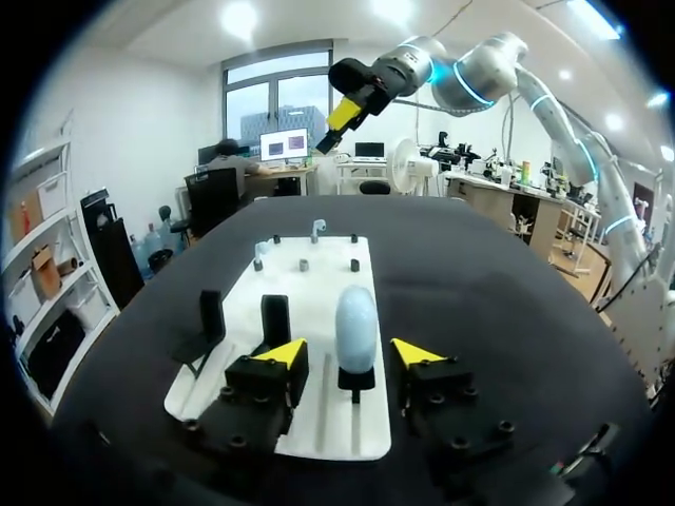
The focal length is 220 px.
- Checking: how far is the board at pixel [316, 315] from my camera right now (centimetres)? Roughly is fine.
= 19
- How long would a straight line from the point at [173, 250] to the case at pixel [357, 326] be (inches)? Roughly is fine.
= 94
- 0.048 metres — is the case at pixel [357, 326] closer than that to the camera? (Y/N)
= N
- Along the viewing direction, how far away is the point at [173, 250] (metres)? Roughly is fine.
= 1.73
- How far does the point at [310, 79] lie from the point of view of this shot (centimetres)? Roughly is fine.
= 217
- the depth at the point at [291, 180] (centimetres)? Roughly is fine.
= 209
